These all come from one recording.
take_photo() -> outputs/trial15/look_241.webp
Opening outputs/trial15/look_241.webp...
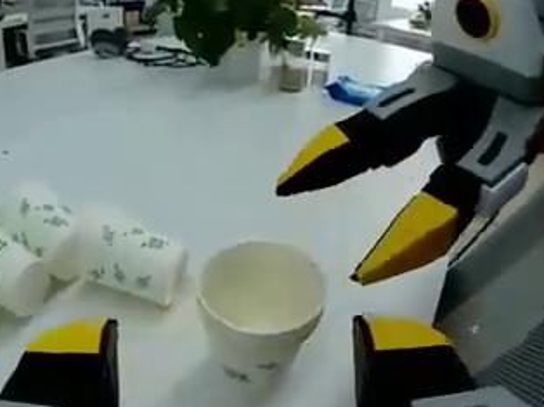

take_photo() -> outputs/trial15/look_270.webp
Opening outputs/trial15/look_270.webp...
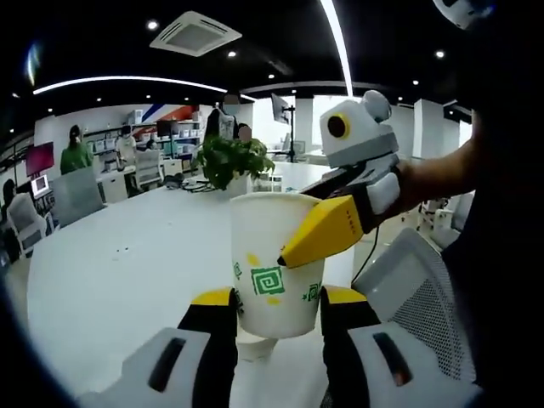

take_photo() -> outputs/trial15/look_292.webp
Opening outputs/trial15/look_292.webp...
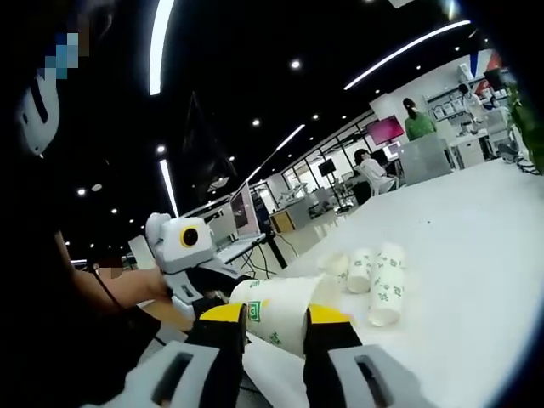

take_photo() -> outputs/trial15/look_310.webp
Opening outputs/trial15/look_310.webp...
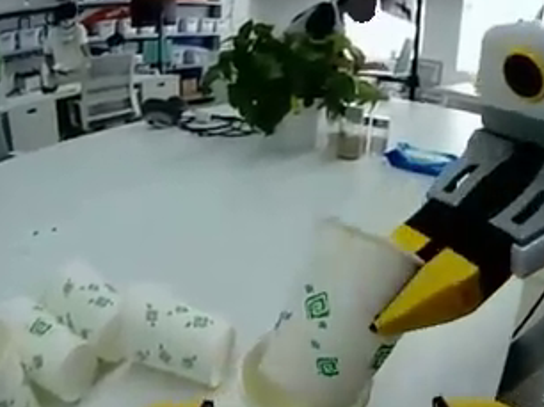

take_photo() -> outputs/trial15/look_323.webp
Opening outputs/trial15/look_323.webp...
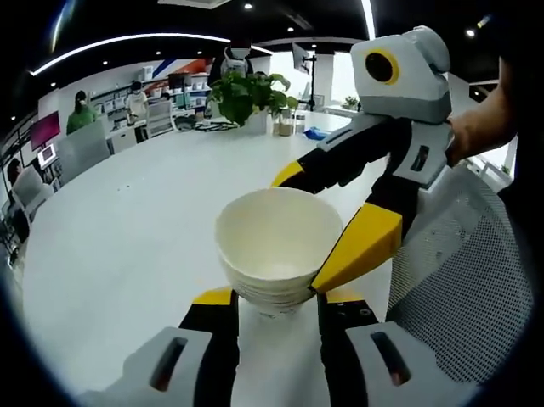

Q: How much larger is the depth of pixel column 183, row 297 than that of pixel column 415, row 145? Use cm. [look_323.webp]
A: 8.4
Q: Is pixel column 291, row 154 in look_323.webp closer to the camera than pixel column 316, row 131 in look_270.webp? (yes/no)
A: Yes.
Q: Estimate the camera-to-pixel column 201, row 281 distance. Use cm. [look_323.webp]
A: 18.8
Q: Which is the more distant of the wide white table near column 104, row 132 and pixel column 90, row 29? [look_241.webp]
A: pixel column 90, row 29
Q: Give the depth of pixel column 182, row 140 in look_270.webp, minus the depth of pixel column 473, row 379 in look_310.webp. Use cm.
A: 458.2
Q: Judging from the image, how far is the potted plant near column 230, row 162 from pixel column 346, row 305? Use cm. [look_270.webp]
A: 73.1
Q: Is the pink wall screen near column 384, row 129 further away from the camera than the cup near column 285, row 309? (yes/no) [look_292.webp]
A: Yes.
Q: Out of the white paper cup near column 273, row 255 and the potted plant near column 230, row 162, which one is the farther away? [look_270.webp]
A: potted plant
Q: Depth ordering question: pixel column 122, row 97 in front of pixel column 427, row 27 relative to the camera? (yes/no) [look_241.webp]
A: Yes.
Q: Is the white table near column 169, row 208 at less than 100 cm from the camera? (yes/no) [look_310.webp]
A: Yes.
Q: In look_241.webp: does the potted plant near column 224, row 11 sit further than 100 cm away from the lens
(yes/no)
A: No.
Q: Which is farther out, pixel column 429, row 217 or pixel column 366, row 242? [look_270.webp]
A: pixel column 429, row 217
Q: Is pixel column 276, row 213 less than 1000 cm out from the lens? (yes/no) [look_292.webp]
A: Yes.
